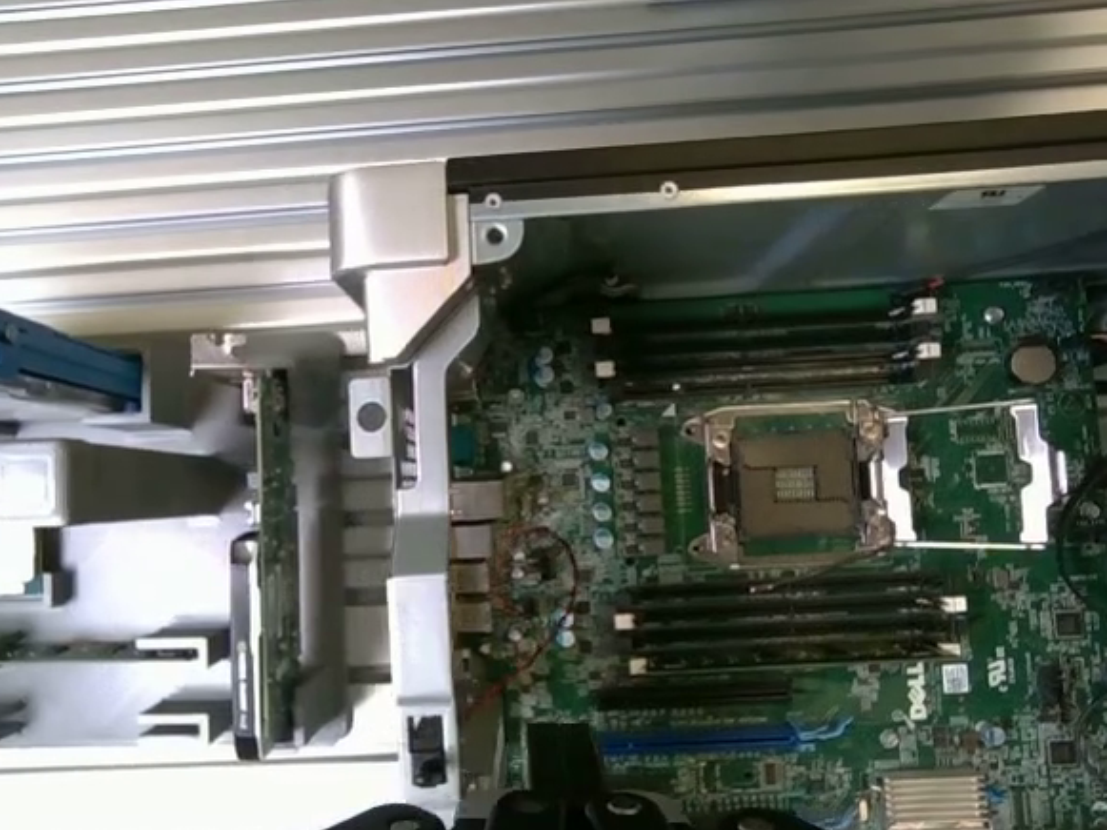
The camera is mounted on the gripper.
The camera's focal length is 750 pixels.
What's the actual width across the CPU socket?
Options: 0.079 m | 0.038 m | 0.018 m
0.079 m
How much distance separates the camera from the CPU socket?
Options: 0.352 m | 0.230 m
0.352 m
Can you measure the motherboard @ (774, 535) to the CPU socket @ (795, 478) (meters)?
0.029 m.
